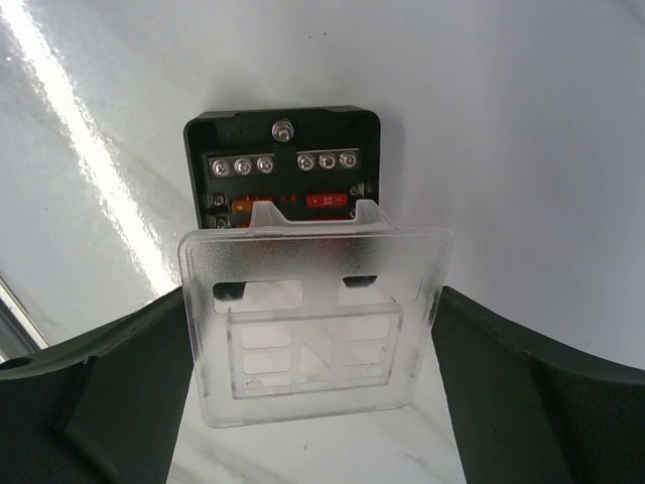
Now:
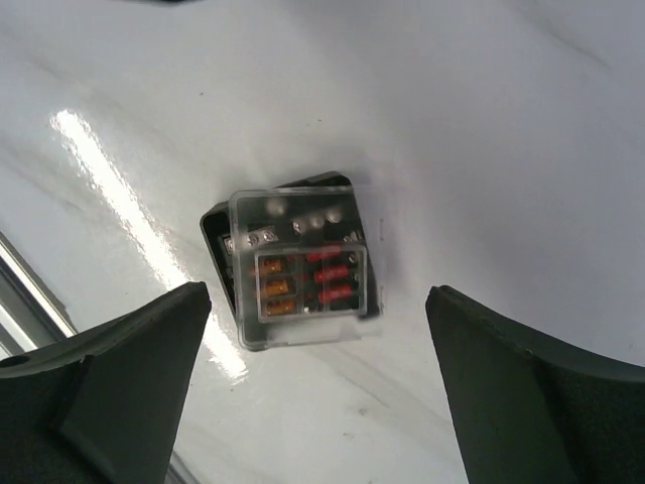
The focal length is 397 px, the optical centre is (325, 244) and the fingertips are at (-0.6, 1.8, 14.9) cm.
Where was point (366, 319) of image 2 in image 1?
[354, 284]
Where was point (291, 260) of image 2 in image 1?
[287, 201]
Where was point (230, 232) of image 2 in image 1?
[218, 151]
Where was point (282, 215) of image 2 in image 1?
[288, 142]
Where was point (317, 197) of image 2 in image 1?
[333, 132]
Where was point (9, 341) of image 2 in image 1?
out of view
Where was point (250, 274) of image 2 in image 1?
[234, 210]
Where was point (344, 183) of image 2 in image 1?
[370, 122]
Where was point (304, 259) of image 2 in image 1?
[303, 203]
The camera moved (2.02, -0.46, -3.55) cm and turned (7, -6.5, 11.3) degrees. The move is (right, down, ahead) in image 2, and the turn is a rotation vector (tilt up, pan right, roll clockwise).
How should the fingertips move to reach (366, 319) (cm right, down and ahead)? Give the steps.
Match in image 1: (354, 284)
Lens distortion: small
With the camera's turn undone = (354, 284) rotated by (-7, 6.5, -11.3) degrees = (413, 323)
Shift in x = 413 - 366 = 47 px
Pixels from centre = 413 - 325 = 88 px
Depth = (focal length · move right - pixels from centre · move ahead) / shift = (397 · 2.02 - 88 · (-3.55)) / 47 = (801.94 - (-312.4)) / 47 = 1114.34 / 47 = 23.7 cm
Right of the camera = (x - centre x) · depth / focal length = (366 - 325) · 23.7 / 397 = 2.4 cm
Down from the camera = (y - centre y) · depth / focal length = (319 - 244) · 23.7 / 397 = 4.5 cm
Offset = (right, down, depth) - fingertips = (2.4, 4.5, 23.7) - (-0.6, 1.8, 14.9) = (3.0, 2.7, 8.8) cm
Would closing now pinch that exact spot? no
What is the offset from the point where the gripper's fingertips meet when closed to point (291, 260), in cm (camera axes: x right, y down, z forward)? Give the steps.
Match in image 1: (287, 201)
Lens distortion: small
With the camera's turn undone = (287, 201) rotated by (-7, 6.5, -11.3) degrees = (329, 253)
Shift in x = 329 - 291 = 38 px
Pixels from centre = 329 - 325 = 4 px
Depth = (focal length · move right - pixels from centre · move ahead) / shift = (397 · 2.02 - 4 · (-3.55)) / 38 = (801.94 - (-14.2)) / 38 = 816.14 / 38 = 21.5 cm
Right of the camera = (x - centre x) · depth / focal length = (291 - 325) · 21.5 / 397 = -1.8 cm
Down from the camera = (y - centre y) · depth / focal length = (260 - 244) · 21.5 / 397 = 0.9 cm
Offset = (right, down, depth) - fingertips = (-1.8, 0.9, 21.5) - (-0.6, 1.8, 14.9) = (-1.2, -0.9, 6.6) cm
Would closing now pinch that exact spot? no
